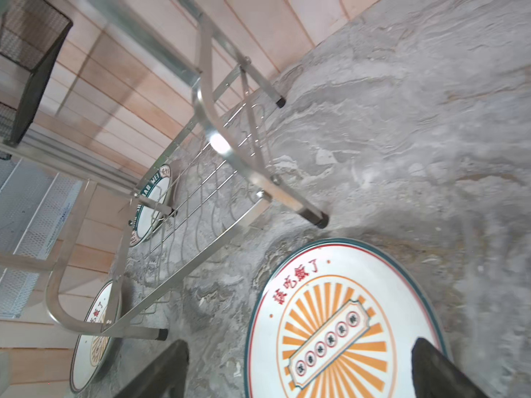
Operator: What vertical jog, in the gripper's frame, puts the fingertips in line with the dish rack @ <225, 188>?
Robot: 6.6 centimetres down
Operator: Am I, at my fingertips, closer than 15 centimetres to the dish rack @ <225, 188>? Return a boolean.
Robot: false
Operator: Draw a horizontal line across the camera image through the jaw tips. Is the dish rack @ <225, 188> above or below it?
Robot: above
